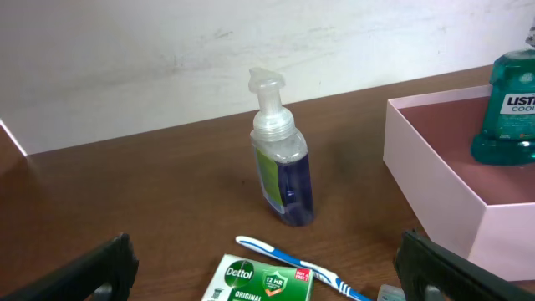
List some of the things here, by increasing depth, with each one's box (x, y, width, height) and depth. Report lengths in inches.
- pink box: [384, 85, 151, 196], 7.1 in
- green Dettol soap box: [201, 254, 112, 47], 9.4 in
- blue white toothbrush: [236, 236, 135, 65], 9.8 in
- soap dispenser bottle: [248, 68, 65, 159], 10.4 in
- green mouthwash bottle: [471, 48, 64, 118], 12.4 in

